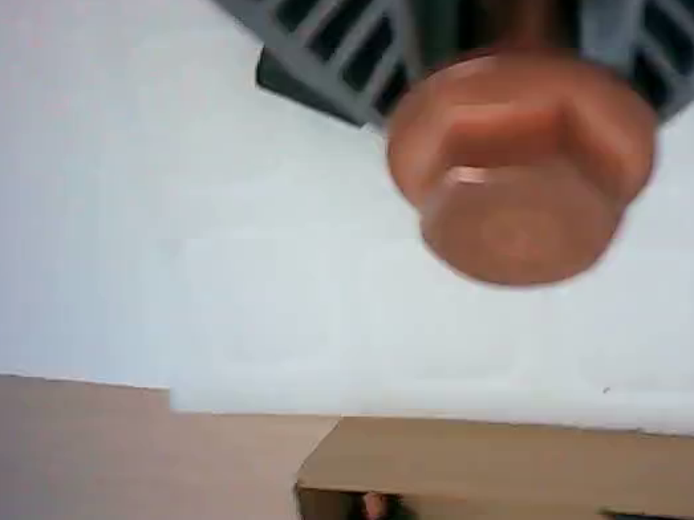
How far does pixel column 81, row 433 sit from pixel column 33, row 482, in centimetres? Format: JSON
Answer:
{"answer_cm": 3.0}
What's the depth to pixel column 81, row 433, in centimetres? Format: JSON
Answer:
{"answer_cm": 30.5}
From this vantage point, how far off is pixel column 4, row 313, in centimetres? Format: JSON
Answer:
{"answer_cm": 31.0}
